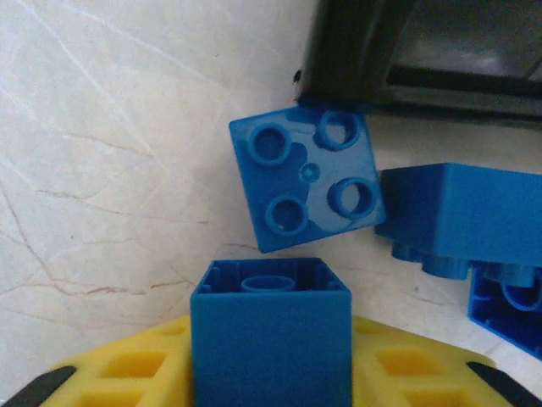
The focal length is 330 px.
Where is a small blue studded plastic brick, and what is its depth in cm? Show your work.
Location: (271, 326)
Edges: (191, 332), (351, 332)
Span in the image = 351 - 191 = 160 px
True span ≈ 3.1 cm
Depth = focal length * true span / span in the image = 330 * 3.1 / 160 = 6.4 cm
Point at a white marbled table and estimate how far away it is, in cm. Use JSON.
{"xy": [102, 170], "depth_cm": 9.1}
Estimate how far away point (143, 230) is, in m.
0.093
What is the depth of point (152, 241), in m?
0.093
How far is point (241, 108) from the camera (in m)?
0.093
